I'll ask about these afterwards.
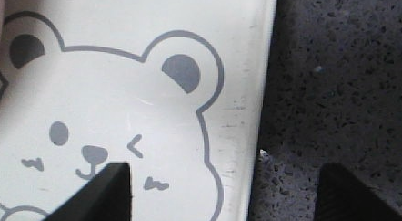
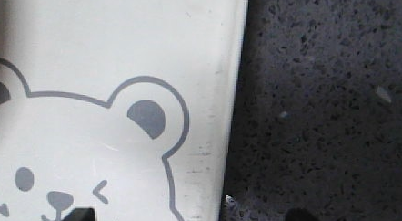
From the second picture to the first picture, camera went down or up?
down
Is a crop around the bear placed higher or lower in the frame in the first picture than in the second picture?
higher
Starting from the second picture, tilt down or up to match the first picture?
down
